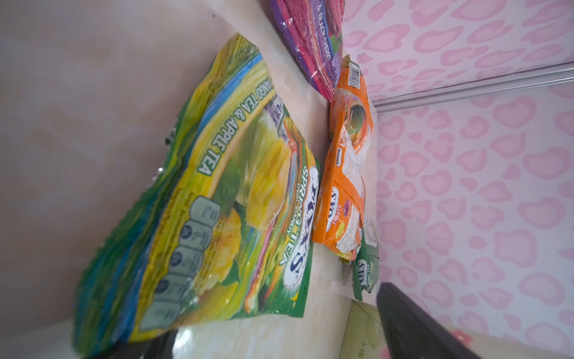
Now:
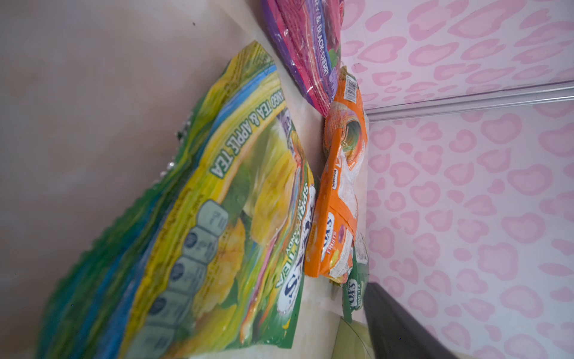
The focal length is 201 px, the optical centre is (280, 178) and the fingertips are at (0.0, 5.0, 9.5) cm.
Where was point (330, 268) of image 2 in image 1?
[336, 240]
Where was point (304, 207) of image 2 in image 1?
[305, 189]
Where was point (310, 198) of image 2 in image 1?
[311, 180]
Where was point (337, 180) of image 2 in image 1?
[341, 158]
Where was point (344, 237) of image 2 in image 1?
[349, 211]
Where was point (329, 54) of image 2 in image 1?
[331, 40]
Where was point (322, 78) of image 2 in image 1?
[325, 63]
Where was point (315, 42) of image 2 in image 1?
[317, 29]
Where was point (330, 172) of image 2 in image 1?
[334, 151]
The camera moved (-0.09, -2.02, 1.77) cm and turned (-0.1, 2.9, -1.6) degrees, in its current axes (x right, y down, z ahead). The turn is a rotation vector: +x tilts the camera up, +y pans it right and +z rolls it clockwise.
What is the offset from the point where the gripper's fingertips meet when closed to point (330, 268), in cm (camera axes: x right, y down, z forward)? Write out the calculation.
In image 1: (336, 240)
Lens distortion: small
Corrected for the turn = (336, 240) rotated by (0.1, -2.9, 1.6) degrees = (323, 240)
Parallax in y = 240 - 268 = -28 px
Pixels from centre = 240 - 178 = 62 px
Depth = (focal length * move down - pixels from centre * move ahead) / parallax = (201 * (-2.02) - 62 * 1.77) / (-28) = (-406.02 - 109.74) / (-28) = -515.76 / (-28) = 18.4 cm
Right of the camera ~ 4.6 cm
Down from the camera ~ 7.7 cm
Offset = (right, down, depth) - fingertips = (4.6, 7.7, 18.4) - (0.0, 5.0, 9.5) = (4.6, 2.7, 8.9) cm
If I closed now, would that point be between the fingertips? no
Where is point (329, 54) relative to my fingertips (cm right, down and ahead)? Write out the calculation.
In image 1: (331, 40)
Lens distortion: small, but non-square pixels can throw off triangulation
Estimated depth ~ 16.1 cm
Right of the camera ~ 3.9 cm
Down from the camera ~ -9.3 cm
Offset = (right, down, depth) - fingertips = (3.9, -9.3, 16.1) - (0.0, 5.0, 9.5) = (3.9, -14.3, 6.6) cm
If I closed now, would that point be between the fingertips? no
